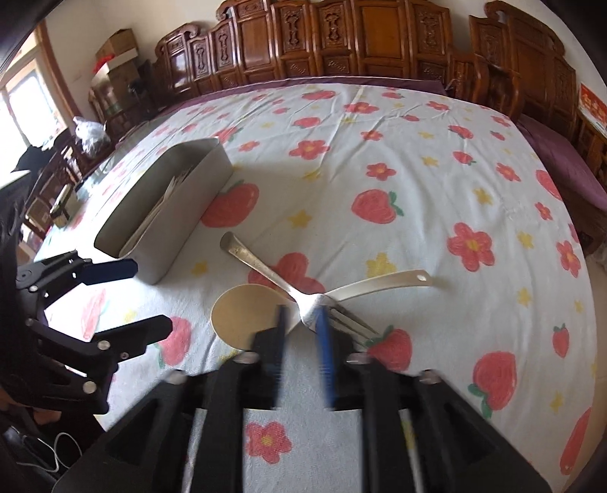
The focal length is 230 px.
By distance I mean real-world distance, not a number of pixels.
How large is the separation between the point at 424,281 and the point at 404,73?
1.159 m

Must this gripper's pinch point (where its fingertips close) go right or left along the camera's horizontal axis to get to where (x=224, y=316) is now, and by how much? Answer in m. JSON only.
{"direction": "left", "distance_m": 0.056}

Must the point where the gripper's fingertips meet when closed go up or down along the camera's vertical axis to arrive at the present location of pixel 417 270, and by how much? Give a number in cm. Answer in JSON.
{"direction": "up", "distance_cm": 2.4}

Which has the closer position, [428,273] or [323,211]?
[428,273]

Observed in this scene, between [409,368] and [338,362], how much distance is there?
3.75 inches

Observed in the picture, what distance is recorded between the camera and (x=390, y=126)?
0.319 metres

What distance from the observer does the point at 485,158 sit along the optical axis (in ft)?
0.814

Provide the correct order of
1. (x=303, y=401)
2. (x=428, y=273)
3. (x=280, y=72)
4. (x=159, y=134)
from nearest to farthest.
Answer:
(x=303, y=401)
(x=428, y=273)
(x=159, y=134)
(x=280, y=72)

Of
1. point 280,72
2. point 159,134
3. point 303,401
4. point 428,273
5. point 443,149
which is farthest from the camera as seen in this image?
point 280,72

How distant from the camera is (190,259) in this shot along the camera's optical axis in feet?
0.762

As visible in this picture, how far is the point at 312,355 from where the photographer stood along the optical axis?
0.159 m

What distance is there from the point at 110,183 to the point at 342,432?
71.0 centimetres

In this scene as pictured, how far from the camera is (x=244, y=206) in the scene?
26.2 cm

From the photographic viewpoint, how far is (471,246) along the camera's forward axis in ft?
0.593

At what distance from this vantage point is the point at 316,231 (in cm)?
22.2

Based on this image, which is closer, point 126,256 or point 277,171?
point 126,256

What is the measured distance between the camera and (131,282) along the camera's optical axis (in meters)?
0.232

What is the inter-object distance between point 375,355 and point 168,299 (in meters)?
0.200

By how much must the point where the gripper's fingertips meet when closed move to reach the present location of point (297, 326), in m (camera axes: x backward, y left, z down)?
(-0.044, 0.005, 0.018)

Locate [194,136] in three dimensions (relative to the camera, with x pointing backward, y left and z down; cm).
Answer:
(-44.6, 24.7, -27.4)

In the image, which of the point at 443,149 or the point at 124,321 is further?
the point at 443,149

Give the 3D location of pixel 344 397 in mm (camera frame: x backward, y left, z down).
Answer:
(-66, -14, 47)

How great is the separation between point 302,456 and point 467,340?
14.8 centimetres

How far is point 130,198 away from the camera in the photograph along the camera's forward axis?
0.261m

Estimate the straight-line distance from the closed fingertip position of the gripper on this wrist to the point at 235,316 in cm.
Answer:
5.5

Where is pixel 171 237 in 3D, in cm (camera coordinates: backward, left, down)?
(-22.5, 14.2, -2.0)

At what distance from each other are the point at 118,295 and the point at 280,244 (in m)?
0.220
